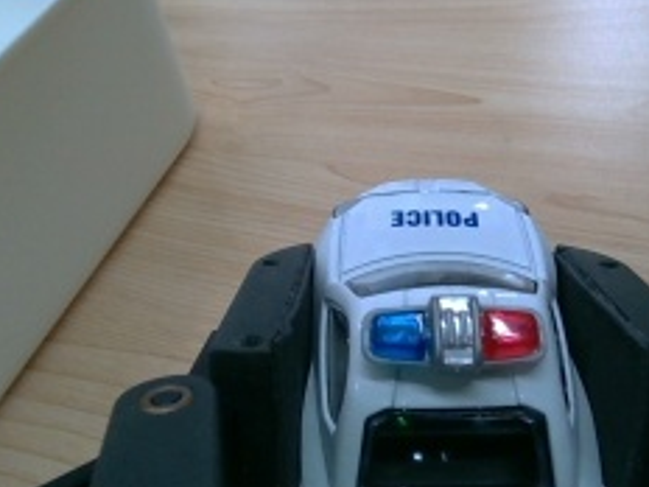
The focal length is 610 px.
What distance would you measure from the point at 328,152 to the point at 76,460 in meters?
0.150

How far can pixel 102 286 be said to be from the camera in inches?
9.45

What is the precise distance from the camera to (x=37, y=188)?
0.659 feet

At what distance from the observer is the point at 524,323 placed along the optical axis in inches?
3.02

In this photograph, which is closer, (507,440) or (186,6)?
(507,440)

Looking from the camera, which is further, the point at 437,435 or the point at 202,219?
the point at 202,219

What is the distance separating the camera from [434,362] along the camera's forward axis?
0.073 metres

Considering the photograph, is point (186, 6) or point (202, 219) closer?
point (202, 219)

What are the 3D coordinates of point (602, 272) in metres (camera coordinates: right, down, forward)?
(0.041, 0.004, 0.086)

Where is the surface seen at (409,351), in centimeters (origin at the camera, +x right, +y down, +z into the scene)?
(1.1, 1.3, 7.5)

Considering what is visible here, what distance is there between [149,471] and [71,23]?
175mm

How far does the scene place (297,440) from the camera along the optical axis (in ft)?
0.262

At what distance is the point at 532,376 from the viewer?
75mm

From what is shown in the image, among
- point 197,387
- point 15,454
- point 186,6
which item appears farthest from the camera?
point 186,6

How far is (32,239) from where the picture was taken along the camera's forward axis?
20.4 centimetres

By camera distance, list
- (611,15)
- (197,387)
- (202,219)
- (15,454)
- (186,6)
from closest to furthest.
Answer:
(197,387) → (15,454) → (202,219) → (611,15) → (186,6)

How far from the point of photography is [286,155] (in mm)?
268

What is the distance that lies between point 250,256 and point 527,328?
16.9 cm

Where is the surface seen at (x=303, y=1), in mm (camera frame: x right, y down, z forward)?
(-11, -135, 346)

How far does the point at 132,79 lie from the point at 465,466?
20.2 cm

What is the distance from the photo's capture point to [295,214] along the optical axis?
246mm

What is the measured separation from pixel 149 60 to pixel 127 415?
19.9 cm
